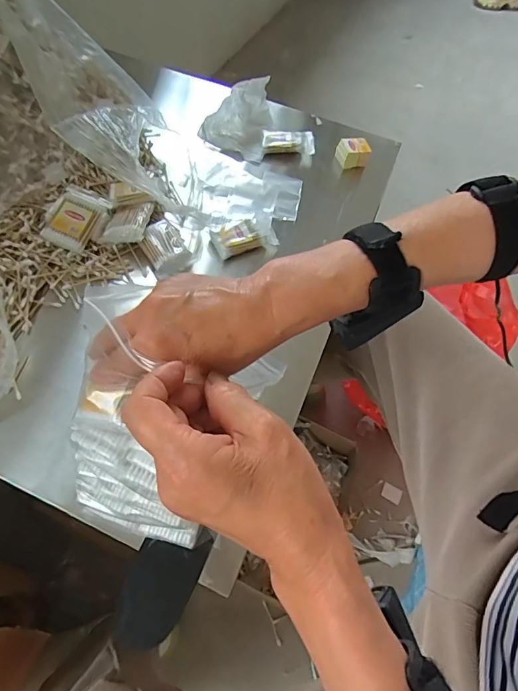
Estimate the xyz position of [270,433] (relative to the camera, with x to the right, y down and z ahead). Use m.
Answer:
(0.006, 0.046, 0.240)

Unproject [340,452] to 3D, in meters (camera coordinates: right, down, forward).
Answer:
(0.172, 0.225, 0.978)

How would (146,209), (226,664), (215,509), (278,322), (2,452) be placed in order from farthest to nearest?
(226,664), (146,209), (2,452), (278,322), (215,509)

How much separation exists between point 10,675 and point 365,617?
2.126ft

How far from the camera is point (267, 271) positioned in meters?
0.297

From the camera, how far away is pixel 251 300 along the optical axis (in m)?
0.286

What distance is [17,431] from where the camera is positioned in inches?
18.65

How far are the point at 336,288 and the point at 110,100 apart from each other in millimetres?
600

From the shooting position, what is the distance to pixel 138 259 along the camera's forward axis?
613mm

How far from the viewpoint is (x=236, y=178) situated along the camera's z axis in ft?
2.306

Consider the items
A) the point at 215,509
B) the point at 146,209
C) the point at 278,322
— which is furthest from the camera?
the point at 146,209

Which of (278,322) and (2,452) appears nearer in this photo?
(278,322)

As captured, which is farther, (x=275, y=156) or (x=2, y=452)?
(x=275, y=156)

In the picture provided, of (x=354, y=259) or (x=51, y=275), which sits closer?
(x=354, y=259)

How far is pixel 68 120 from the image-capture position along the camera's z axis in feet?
1.903

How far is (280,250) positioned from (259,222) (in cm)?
5.1

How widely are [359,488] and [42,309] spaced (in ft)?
2.296

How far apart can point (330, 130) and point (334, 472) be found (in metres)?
0.676

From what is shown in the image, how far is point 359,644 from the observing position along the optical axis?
22.1 centimetres

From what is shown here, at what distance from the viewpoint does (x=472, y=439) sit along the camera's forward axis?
45.2cm

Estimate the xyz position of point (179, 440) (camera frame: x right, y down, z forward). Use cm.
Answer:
(-4.0, 4.7, 22.7)

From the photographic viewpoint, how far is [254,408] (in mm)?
250

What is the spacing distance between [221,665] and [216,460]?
2.253 ft
